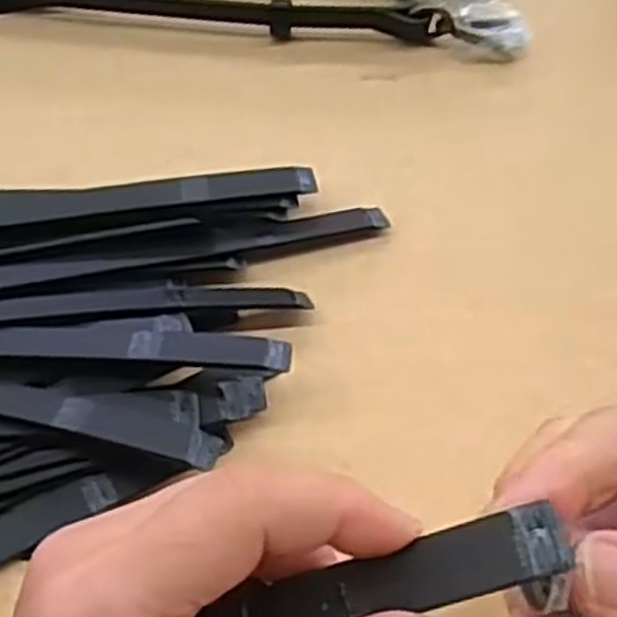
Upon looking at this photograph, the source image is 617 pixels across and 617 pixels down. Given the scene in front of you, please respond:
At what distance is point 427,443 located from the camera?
35.1 centimetres

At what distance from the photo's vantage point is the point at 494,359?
371mm

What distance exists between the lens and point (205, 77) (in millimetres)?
421

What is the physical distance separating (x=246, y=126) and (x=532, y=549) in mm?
267

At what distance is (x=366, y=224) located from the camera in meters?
0.388

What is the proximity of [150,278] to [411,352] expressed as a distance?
11.2 centimetres

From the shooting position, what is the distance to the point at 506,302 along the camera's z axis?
38.5 centimetres

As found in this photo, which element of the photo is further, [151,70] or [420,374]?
[151,70]

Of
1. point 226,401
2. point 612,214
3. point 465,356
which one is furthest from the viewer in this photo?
point 612,214

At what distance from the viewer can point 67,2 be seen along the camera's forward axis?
0.446 m

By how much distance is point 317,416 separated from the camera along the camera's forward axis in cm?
35.2

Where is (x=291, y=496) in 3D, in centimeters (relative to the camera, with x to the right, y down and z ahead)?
(-0.4, 4.0, 19.3)

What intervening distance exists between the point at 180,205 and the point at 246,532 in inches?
8.50

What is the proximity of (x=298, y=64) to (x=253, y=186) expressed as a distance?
82mm

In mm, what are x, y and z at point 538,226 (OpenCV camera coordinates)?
(101, -36, 405)

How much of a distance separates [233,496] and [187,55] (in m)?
0.289

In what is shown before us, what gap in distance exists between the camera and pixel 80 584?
186 mm

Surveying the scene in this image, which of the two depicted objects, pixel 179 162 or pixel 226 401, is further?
pixel 179 162

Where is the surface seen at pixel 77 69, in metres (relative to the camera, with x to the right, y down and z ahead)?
(-0.112, -0.116, 0.419)

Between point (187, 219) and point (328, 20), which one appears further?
point (328, 20)

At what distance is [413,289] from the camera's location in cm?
38.1

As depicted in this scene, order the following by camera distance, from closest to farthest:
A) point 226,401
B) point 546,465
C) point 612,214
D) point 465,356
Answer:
point 546,465 < point 226,401 < point 465,356 < point 612,214

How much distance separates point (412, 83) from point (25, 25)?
19.7 centimetres
